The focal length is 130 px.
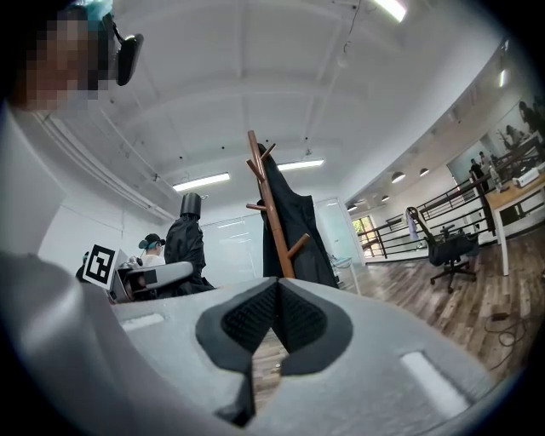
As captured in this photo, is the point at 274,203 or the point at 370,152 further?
the point at 370,152

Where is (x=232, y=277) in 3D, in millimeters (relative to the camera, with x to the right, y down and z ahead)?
(-1125, 1691, 3280)

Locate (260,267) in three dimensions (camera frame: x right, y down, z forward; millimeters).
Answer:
(-375, 1441, 3429)

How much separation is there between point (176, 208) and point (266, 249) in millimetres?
4458

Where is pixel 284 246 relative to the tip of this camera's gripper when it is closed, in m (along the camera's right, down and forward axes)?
(0.045, 0.050, 0.320)

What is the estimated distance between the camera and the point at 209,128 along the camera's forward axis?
7.820 ft

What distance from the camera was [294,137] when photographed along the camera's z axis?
3.27m

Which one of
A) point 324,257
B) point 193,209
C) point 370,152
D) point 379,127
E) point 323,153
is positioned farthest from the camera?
point 323,153

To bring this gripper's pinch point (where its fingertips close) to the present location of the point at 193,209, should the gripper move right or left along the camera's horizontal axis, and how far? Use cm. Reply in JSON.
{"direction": "left", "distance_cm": 16.0}

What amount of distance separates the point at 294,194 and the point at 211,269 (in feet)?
11.97

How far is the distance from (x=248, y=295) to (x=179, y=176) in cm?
427.3

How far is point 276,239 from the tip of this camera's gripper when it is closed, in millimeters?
333

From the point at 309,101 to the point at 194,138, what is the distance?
2.78m

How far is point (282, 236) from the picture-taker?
0.44 m

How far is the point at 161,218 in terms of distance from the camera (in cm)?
346.1

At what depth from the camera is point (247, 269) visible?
3.38 m

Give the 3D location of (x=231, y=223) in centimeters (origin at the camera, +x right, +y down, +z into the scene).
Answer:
(-126.1, 22.2, 371.8)

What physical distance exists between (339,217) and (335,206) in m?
0.42

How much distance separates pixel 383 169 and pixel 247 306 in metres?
4.04

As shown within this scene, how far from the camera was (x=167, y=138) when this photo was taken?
218.2 cm

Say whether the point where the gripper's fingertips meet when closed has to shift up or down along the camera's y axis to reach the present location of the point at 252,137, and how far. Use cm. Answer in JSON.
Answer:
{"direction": "up", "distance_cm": 44.5}

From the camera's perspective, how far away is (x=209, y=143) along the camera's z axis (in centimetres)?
275.4

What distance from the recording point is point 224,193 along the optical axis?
396.8 cm

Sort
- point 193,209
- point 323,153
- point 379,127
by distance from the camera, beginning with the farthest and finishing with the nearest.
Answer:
point 323,153, point 379,127, point 193,209

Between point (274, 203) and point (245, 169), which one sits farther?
point (245, 169)

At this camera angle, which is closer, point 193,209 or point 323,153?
point 193,209

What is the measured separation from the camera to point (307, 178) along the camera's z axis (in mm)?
4389
